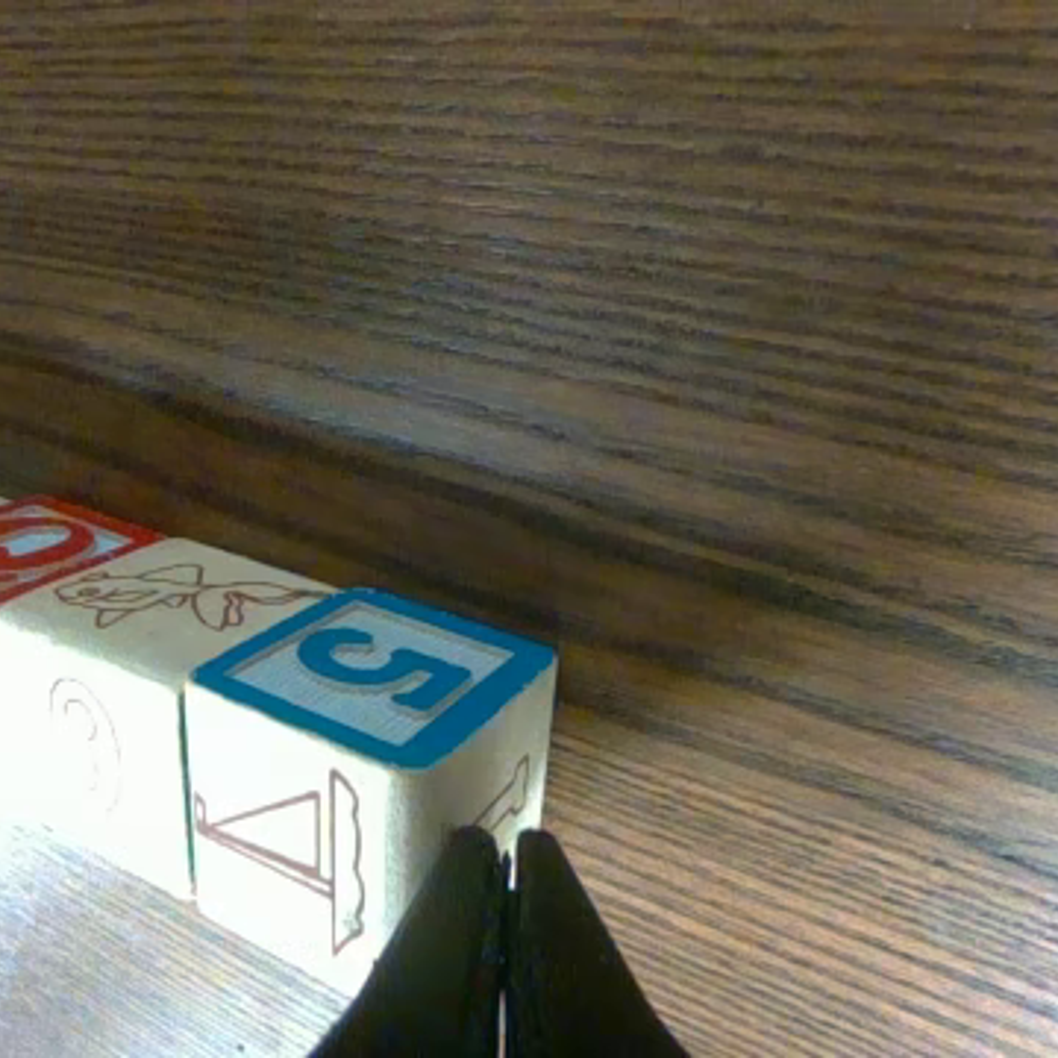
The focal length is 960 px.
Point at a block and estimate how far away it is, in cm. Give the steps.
Location: (371, 709)
Endpoints: (295, 963), (411, 602)
Apparent size = √((411 - 295)² + (963 - 602)²) = 379 px
Actual size ≈ 4.1 cm
Distance from the camera = focal length × actual size / apparent size = 960 × 4.1 / 379 = 10.4 cm
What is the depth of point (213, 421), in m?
0.12
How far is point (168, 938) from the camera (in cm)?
16.4
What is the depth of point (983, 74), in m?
0.07
